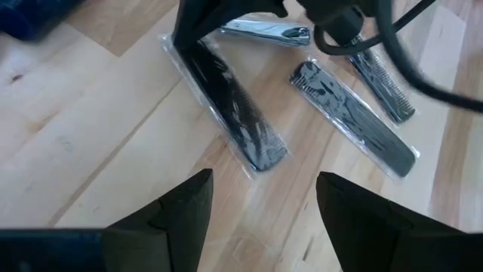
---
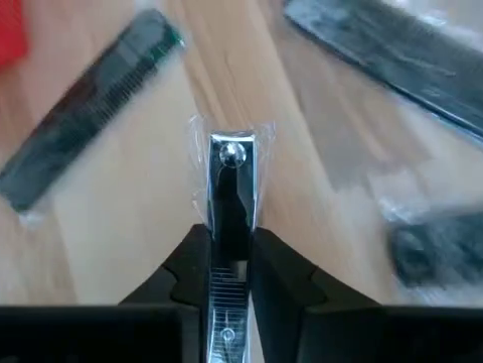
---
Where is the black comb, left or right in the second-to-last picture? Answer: right
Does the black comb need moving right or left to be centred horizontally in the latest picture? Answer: right
